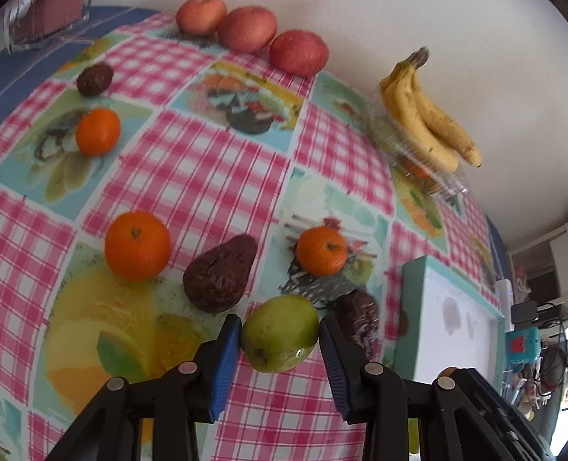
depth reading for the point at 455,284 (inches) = 9.4
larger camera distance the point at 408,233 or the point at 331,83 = point at 331,83
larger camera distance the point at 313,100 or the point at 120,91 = point at 313,100
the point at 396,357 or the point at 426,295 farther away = point at 426,295
